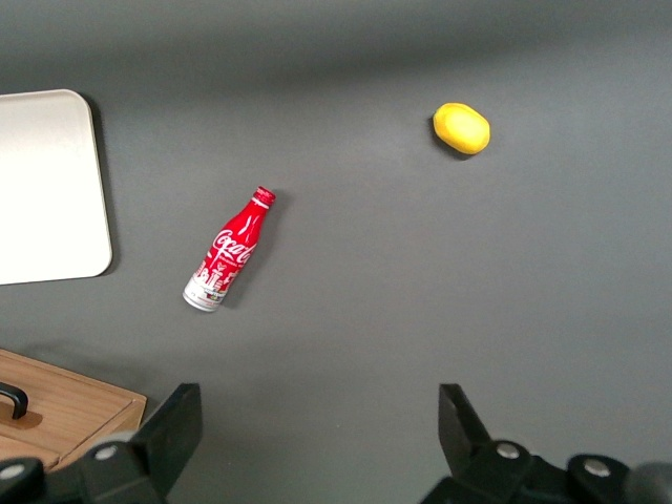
[request] depth of the spot at pixel (96, 336)
Round it. Don't use digits.
[reply] Twenty-four inches.
[request] depth of the cabinet at (74, 404)
Round it. Don't use digits.
[reply] Twenty-two inches.
[request] depth of the spot at pixel (286, 98)
Round it. Don't use digits.
[reply] Twenty-three inches.
[request] depth of the spot at pixel (562, 156)
Round it. Don't use digits.
[reply] Twenty-three inches.
[request] depth of the spot at pixel (646, 236)
Round it. Don't use digits.
[reply] Twenty-three inches.
